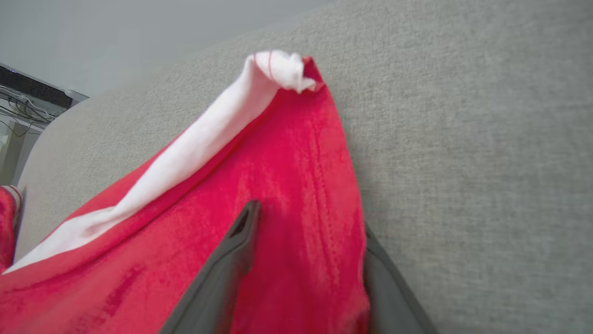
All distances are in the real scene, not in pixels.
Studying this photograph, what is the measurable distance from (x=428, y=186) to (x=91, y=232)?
0.622 feet

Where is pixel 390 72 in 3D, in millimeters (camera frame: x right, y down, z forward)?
(40, -47, 94)

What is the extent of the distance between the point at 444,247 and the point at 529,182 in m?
0.031

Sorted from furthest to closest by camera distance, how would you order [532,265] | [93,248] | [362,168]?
1. [93,248]
2. [362,168]
3. [532,265]

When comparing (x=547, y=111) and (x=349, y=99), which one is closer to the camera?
(x=547, y=111)

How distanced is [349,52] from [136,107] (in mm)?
184

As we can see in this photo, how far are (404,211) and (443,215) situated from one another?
0.039 feet

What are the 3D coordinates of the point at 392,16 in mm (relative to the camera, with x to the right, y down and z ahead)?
(44, -77, 102)

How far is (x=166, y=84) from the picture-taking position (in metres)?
0.181

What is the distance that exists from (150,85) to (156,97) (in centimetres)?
2.3

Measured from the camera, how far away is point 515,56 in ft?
0.247

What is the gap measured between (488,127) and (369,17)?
76mm

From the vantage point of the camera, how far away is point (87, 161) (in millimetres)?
206

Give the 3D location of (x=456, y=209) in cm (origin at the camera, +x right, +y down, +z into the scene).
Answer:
(5.2, 0.8, 7.2)

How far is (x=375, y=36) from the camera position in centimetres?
10.3

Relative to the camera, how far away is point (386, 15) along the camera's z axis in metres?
0.104

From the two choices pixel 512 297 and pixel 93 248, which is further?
pixel 93 248

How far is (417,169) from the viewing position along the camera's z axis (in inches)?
3.15

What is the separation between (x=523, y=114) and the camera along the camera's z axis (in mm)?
70

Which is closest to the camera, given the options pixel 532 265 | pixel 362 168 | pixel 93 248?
pixel 532 265

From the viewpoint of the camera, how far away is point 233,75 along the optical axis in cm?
14.5

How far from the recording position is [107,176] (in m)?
0.179

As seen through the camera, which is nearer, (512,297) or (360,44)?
(512,297)
